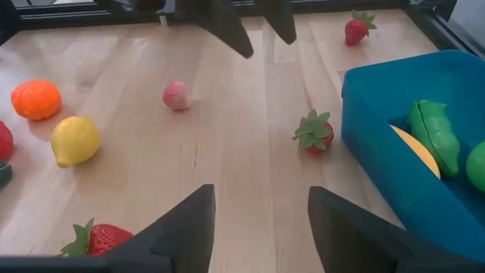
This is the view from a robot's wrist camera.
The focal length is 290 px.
In the wrist camera image, the vertical offset of the red strawberry at (x=357, y=27) from the gripper's pointing line is 8.4 centimeters up.
Looking through the camera, the lemon at (x=74, y=140) is about 28.0 centimeters away.
Projected onto the approach axis, the distance from the fingertips to the red strawberry at (x=357, y=27) comes to 35.7 centimeters.
From the end effector fingertips to the green pepper at (x=432, y=130) it is 22.9 centimeters.
The lemon at (x=74, y=140) lies to the gripper's left.
To grasp the red strawberry at (x=357, y=27), the jaws have to slide right.
